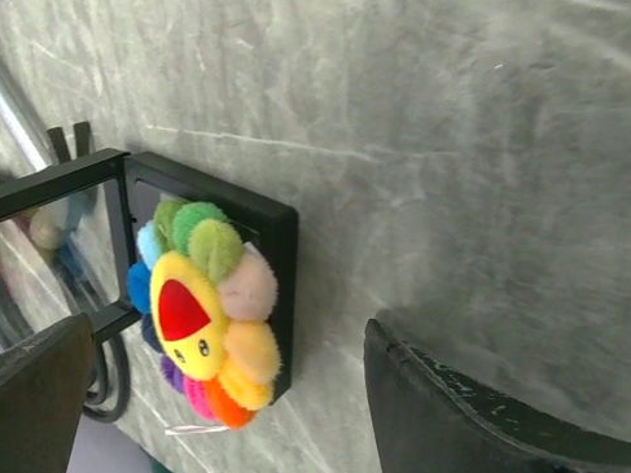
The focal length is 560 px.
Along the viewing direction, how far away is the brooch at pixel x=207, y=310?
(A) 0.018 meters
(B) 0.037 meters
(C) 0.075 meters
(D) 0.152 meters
(D) 0.152 meters
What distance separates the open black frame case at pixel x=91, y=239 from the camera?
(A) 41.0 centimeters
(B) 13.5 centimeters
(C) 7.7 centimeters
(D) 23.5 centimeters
(D) 23.5 centimeters
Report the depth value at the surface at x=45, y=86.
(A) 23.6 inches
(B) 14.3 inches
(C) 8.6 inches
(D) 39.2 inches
(C) 8.6 inches
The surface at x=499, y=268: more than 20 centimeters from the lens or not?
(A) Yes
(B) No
(B) No
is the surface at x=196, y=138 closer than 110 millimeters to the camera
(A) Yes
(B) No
(B) No
